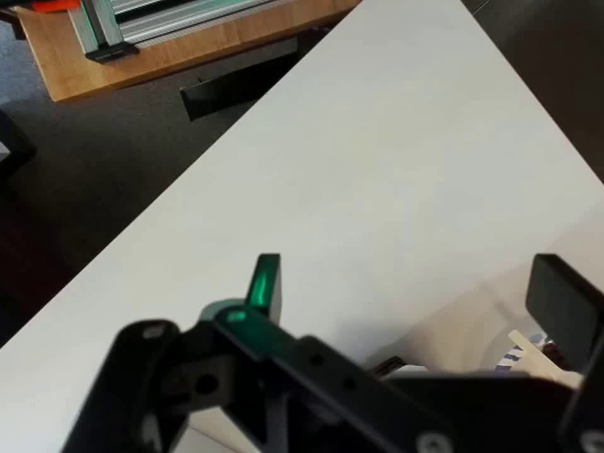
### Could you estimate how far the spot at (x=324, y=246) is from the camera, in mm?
Depth: 470 millimeters.

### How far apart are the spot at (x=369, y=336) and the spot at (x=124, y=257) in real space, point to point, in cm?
Somewhere around 26.4 centimeters.

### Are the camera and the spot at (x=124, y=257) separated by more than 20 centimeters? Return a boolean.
true

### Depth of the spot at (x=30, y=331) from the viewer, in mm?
Looks like 488 millimeters.

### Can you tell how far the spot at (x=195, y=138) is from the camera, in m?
Somewhere near 1.330 meters.

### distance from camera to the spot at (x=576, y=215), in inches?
Estimated at 18.3 inches.

